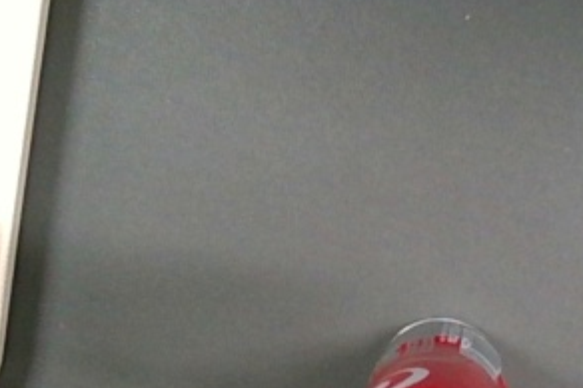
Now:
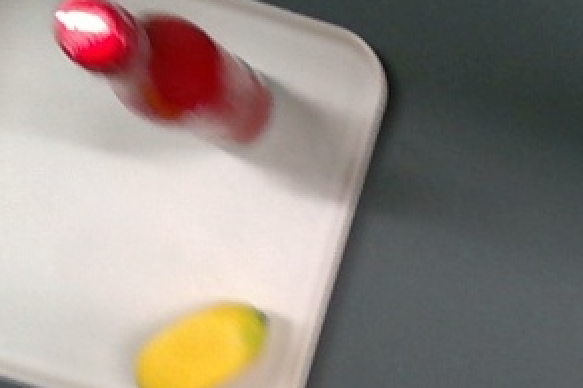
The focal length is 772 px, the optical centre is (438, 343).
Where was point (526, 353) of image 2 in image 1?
[366, 243]
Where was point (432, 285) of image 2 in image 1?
[202, 137]
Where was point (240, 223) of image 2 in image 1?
out of view
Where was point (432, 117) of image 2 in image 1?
out of view
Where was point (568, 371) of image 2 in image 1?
[437, 269]
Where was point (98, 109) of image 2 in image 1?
out of view
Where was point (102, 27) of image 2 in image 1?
out of view
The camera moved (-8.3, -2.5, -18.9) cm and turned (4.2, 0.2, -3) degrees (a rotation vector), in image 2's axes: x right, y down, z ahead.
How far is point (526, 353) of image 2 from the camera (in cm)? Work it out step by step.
Match in image 1: (366, 243)
Lens distortion: small
Corrected for the turn = (366, 243) rotated by (-4.2, -0.2, 3) degrees = (368, 296)
Parallax in x = 368 − 526 = -158 px
Pixels from centre = 368 − 438 = -70 px
Depth = (focal length × move right − pixels from centre × move ahead) ÷ parallax = (772 × (-8.3) − (-70) × (-18.9)) ÷ (-158) = (-6407.6 − 1323) ÷ (-158) = -7730.6 ÷ (-158) = 48.9 cm
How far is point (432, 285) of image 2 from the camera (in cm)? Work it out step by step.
Match in image 1: (202, 137)
Lens distortion: small
Corrected for the turn = (202, 137) rotated by (-4.2, -0.2, 3) degrees = (213, 185)
Parallax in x = 213 − 432 = -219 px
Pixels from centre = 213 − 438 = -225 px
Depth = (focal length × move right − pixels from centre × move ahead) ÷ parallax = (772 × (-8.3) − (-225) × (-18.9)) ÷ (-219) = (-6407.6 − 4252.5) ÷ (-219) = -10660.1 ÷ (-219) = 48.7 cm
